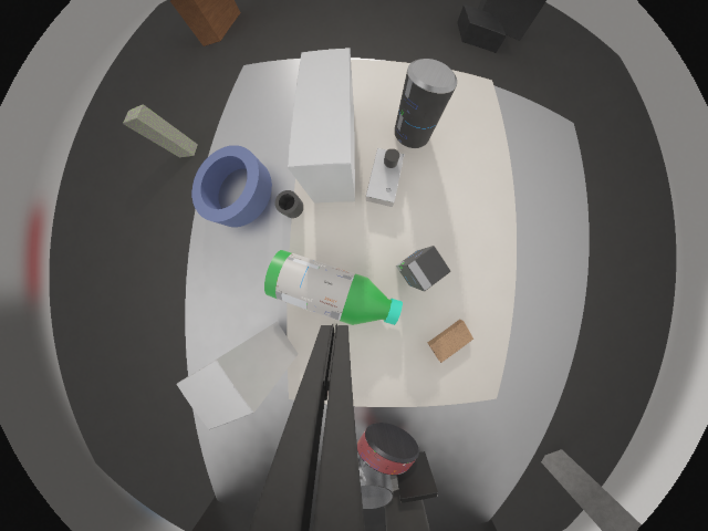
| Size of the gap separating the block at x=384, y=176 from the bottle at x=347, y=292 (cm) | 10 |
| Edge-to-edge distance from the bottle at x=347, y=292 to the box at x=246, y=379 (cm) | 4 |
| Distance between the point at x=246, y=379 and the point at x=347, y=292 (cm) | 14 |
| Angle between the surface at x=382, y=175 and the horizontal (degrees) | 0 |
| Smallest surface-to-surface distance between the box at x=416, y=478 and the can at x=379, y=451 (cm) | 3 |
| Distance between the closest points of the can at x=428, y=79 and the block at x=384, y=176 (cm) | 2 |
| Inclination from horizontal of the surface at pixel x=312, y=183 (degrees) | 90 |
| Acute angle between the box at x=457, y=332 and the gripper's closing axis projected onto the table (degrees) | 33 |
